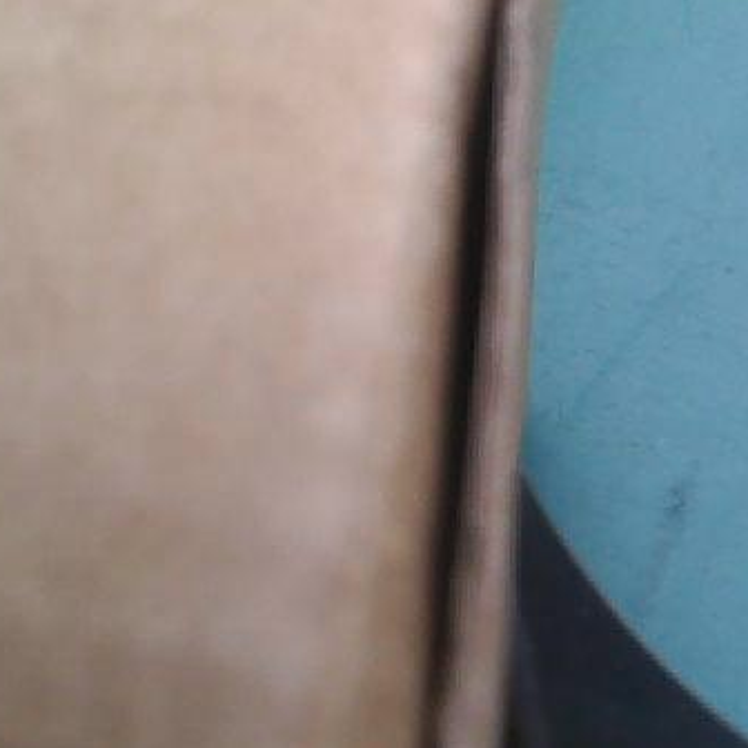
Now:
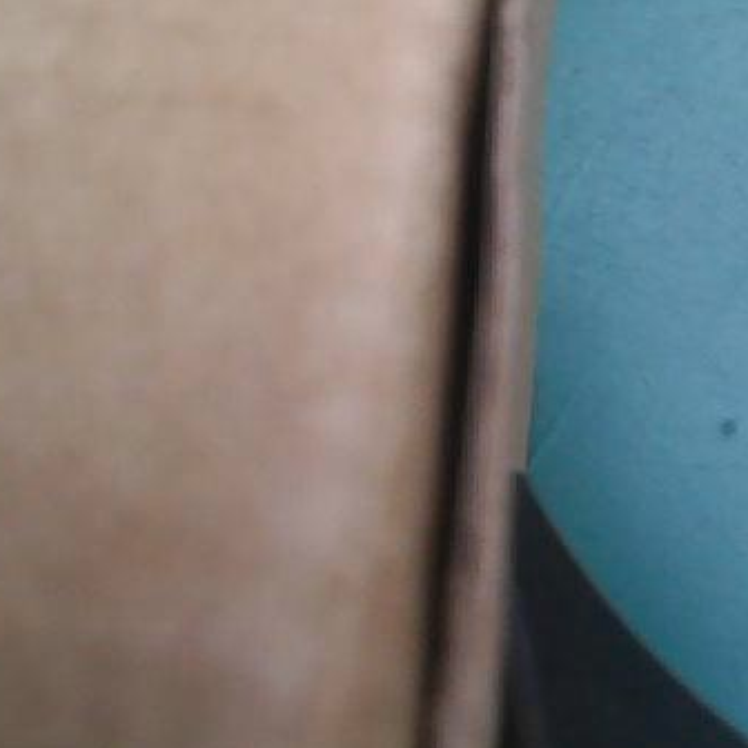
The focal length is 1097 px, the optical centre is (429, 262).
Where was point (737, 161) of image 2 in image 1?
[546, 345]
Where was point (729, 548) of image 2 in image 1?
hidden
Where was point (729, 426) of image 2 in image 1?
hidden
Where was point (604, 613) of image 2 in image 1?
on the gripper
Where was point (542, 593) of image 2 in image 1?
on the gripper
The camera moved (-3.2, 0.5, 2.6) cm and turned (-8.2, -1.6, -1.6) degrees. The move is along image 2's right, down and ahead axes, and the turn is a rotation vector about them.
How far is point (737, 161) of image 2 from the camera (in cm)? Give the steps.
In image 1: (546, 345)
Lens distortion: small
Without the rotation = (546, 345) rotated by (8.2, 1.6, 1.6) degrees = (577, 191)
Shift in x = 577 - 737 = -160 px
Pixels from centre = 577 - 429 = 148 px
Depth = (focal length * move right - pixels from centre * move ahead) / shift = (1097 * (-3.2) - 148 * 2.6) / (-160) = (-3510.4 - 384.8) / (-160) = -3895.2 / (-160) = 24.3 cm
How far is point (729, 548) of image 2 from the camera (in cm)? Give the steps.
In image 1: hidden, so can't triangulate
Depth by eye: about 22.8 cm
